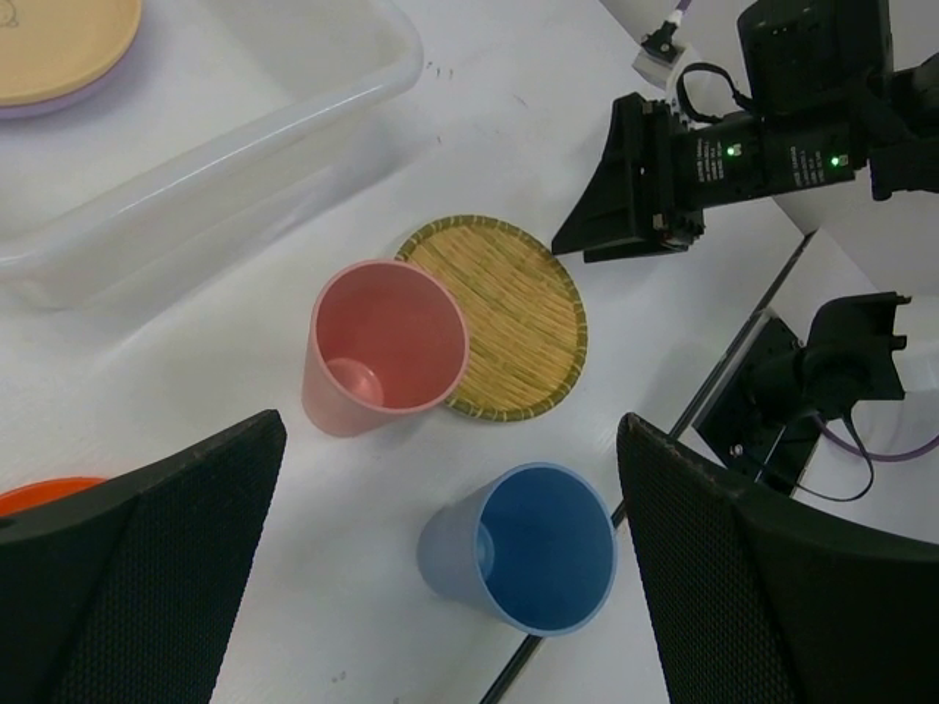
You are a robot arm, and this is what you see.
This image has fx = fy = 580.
**If a vertical line through the gripper splits the frame and I delete the piece lacking the pink cup at (389, 338), is it the left or right piece that gets deleted?**
right

**Would a gripper nudging the pale yellow plate at (60, 44) straight to the image's vertical midline push it right or left?**
right

**With x increasing rightward, is the step dx from the image centre to the pale yellow plate at (60, 44) positive?**
no

